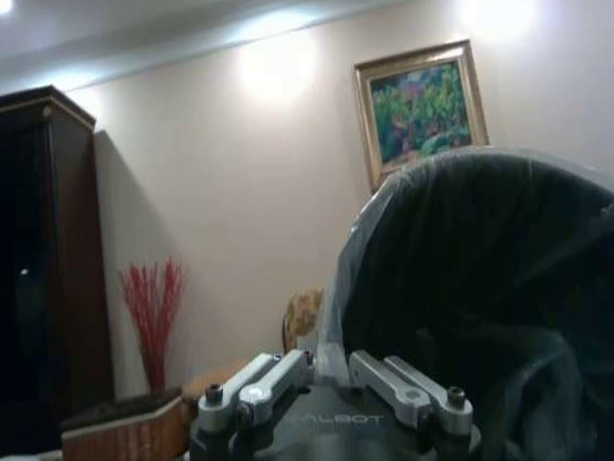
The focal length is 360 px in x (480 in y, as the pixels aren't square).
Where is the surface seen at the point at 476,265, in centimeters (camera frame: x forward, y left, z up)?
(26.4, -12.3, -1.9)

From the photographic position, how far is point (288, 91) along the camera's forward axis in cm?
247.1

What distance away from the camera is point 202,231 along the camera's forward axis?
94.40 inches

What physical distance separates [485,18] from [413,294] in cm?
274.6

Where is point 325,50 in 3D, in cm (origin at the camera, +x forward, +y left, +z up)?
(249.1, -12.5, 93.8)

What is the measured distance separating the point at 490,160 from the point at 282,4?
2.577m

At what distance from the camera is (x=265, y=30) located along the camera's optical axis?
252.0 centimetres

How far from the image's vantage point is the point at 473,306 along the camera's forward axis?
0.271 metres

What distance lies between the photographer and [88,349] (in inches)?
82.91

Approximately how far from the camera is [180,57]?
2523mm

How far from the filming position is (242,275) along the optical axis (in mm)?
2359

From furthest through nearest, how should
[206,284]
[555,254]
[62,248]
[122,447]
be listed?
[206,284] → [62,248] → [122,447] → [555,254]

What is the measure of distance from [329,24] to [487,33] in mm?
1082

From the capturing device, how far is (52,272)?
6.459 ft

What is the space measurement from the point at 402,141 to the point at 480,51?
0.722 m

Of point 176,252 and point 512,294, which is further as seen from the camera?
point 176,252

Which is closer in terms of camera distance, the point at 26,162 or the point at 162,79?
the point at 26,162

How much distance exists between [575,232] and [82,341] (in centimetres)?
240.3

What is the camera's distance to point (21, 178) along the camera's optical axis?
2.024m

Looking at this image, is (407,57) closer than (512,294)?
No

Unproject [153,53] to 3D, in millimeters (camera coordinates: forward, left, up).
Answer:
(2530, 1090, 942)

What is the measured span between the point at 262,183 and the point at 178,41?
98.3 centimetres

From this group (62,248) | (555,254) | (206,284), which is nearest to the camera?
(555,254)
